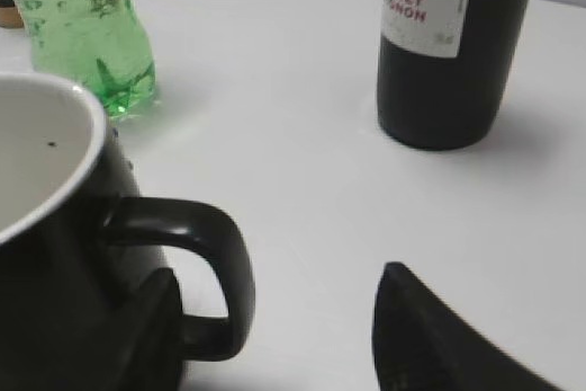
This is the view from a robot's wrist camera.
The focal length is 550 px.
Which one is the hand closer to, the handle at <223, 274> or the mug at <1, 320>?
The handle
